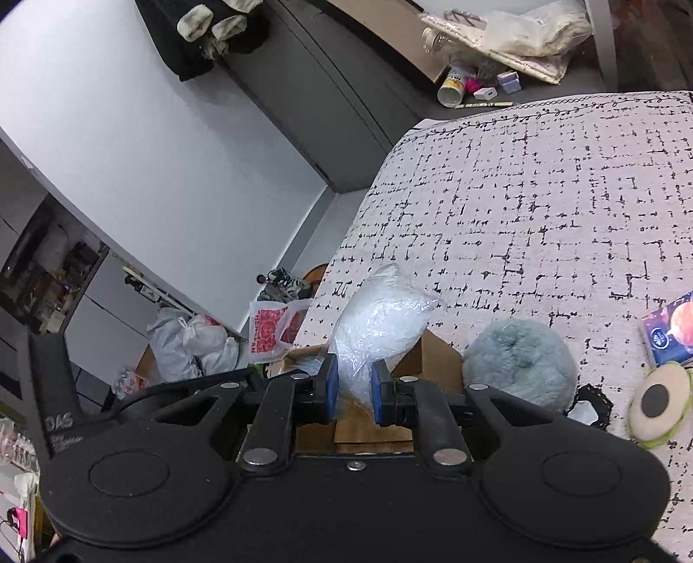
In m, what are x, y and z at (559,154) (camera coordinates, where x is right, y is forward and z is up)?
(0.282, 0.354, 0.181)

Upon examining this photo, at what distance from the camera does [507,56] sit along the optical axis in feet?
1.677

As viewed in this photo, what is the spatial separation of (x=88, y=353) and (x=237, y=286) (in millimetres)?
1517

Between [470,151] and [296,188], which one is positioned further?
[296,188]

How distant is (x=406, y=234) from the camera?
0.454 m

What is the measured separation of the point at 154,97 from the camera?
3.235 feet

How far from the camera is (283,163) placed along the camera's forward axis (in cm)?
150.5

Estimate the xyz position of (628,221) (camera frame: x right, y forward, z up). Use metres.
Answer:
(0.290, 0.247, 0.068)

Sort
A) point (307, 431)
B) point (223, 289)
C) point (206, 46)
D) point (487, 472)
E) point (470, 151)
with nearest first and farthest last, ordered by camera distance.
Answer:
point (487, 472) < point (307, 431) < point (470, 151) < point (206, 46) < point (223, 289)

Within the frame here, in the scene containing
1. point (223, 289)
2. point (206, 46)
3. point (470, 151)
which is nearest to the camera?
point (470, 151)

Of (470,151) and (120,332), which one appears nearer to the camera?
(470,151)

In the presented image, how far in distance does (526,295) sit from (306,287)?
3.562ft

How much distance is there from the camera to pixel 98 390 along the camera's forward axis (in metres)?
2.047

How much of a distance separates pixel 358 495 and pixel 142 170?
4.510ft

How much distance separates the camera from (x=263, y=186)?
4.720 feet

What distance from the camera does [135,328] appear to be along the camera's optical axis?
6.569 feet

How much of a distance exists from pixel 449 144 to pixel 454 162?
0.060m

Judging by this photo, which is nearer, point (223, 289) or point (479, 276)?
point (479, 276)

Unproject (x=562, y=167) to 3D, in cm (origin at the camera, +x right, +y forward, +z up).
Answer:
(27.2, 34.1, 15.6)

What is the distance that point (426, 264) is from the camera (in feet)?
1.305

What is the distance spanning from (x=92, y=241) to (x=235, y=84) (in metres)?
1.655

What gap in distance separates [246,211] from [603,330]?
141.4 cm

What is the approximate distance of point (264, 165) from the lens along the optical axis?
143.0cm
